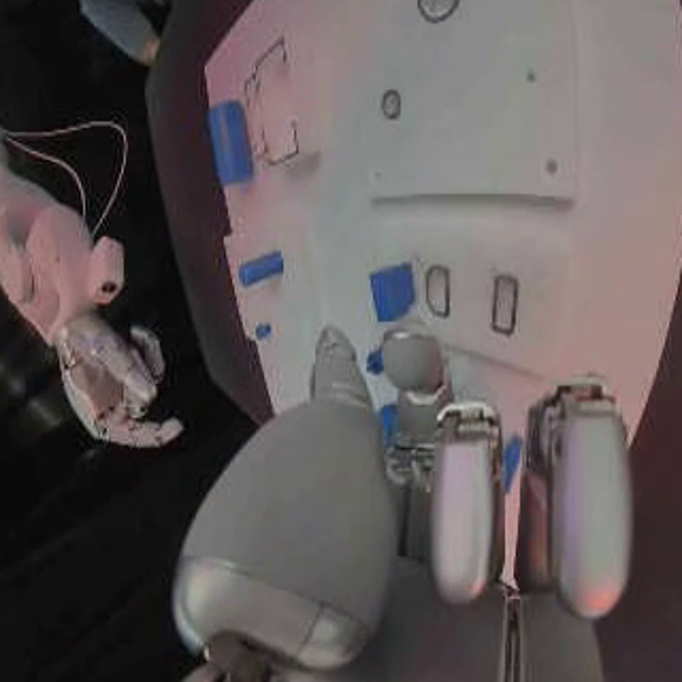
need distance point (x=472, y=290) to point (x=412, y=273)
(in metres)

0.035 m

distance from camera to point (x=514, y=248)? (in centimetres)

11.6 cm

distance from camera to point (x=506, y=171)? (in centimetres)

10.5 cm

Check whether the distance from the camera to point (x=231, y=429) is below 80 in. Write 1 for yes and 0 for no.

1

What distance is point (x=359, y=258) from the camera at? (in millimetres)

183 mm

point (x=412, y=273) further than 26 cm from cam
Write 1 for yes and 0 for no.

0

